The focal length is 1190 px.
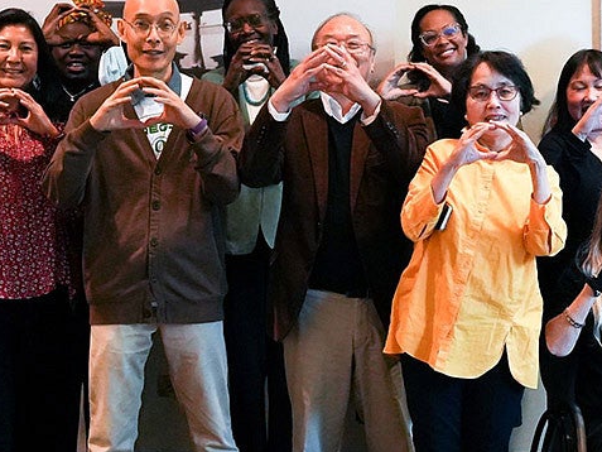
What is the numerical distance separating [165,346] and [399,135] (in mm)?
928

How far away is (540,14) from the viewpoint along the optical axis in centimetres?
465

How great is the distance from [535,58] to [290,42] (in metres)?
0.95

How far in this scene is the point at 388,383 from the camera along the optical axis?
11.7 ft

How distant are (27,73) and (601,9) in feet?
7.39

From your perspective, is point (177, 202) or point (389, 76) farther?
point (389, 76)

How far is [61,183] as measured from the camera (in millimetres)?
3359

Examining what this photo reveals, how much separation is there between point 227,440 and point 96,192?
83 cm

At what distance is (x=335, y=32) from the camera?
149 inches

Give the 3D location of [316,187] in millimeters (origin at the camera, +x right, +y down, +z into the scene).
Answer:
(44, -114, 3528)

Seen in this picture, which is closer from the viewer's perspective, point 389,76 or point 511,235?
point 511,235

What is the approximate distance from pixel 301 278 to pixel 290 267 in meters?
0.05

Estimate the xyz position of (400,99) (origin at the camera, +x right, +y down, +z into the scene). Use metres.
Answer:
(0.33, -0.43, 4.04)

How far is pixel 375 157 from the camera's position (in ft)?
11.6

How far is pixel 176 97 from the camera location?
129 inches

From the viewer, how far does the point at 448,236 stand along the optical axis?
3.41m

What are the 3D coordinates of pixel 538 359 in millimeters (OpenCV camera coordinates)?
(685, 385, 3478)

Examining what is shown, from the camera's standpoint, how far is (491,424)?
347 centimetres

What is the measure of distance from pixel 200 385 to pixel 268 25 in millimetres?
1272

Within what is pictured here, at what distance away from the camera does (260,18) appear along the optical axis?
4.03 m
